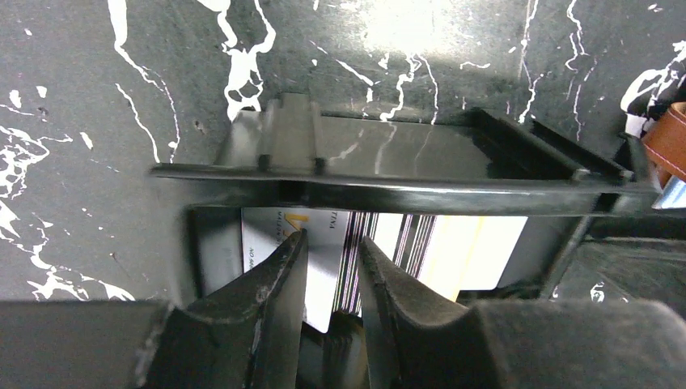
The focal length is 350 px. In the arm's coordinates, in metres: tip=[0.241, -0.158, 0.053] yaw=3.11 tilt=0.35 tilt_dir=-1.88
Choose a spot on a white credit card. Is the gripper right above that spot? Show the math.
White credit card: pixel (270, 223)
Where the gripper would land: (331, 239)
Gap right in the image ≈ -0.024 m
Gap up in the image ≈ 0.010 m
Image right, in the arm's axes = (cos(yaw), sin(yaw)) = (cos(3.11), sin(3.11)) = (-1.000, 0.032)
Image up, in the arm's axes = (-sin(yaw), cos(yaw)) = (-0.032, -1.000)
Move = gap right · image right + gap up · image up = -0.024 · (-1.000, 0.032) + 0.010 · (-0.032, -1.000) = (0.024, -0.011) m
Target = tip + move = (0.241, -0.158) + (0.024, -0.011) = (0.265, -0.169) m
Length of the move = √(0.024² + (-0.011)²) = 0.026 m
Lined up (within 0.02 m)? 0.026 ≥ 0.02, so no
